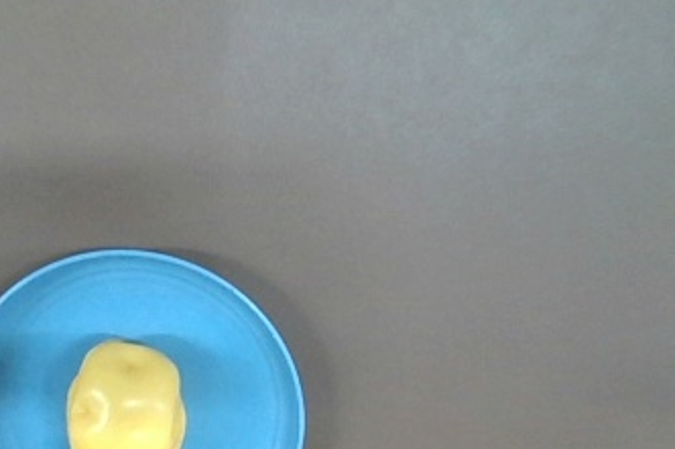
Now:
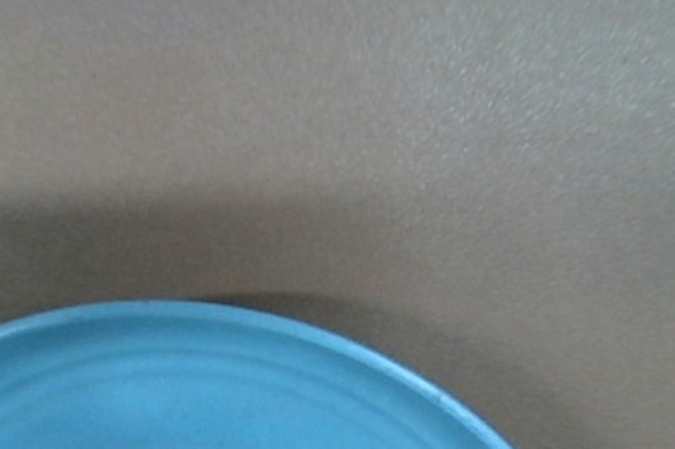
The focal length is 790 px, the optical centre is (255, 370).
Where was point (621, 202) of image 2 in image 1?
[312, 220]
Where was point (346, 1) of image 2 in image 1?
[208, 136]
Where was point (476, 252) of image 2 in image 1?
[257, 236]
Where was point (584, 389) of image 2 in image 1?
[299, 292]
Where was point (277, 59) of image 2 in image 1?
[181, 156]
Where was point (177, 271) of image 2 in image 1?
[138, 237]
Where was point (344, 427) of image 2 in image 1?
[203, 303]
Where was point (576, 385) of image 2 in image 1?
[296, 290]
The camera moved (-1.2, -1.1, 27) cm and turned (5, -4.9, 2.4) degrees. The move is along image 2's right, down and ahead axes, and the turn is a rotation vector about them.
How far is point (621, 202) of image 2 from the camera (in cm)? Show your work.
Match in image 1: (312, 220)
Lens distortion: small
With the camera's turn undone = (312, 220) rotated by (-5, 4.9, -2.4) degrees = (374, 286)
Shift in x = 374 - 621 = -247 px
Pixels from centre = 374 - 255 = 119 px
Depth = (focal length * move right - pixels from centre * move ahead) / shift = (790 * (-1.2) - 119 * 27) / (-247) = (-948 - 3213) / (-247) = -4161 / (-247) = 16.8 cm
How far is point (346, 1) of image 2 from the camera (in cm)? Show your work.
Match in image 1: (208, 136)
Lens distortion: small
With the camera's turn undone = (208, 136) rotated by (-5, 4.9, -2.4) degrees = (268, 210)
Shift in y = 210 - 1 = 209 px
Pixels from centre = 210 - 370 = -160 px
Depth = (focal length * move down - pixels from centre * move ahead) / shift = (790 * (-1.1) - (-160) * 27) / 209 = (-869 - (-4320)) / 209 = 3451 / 209 = 16.5 cm
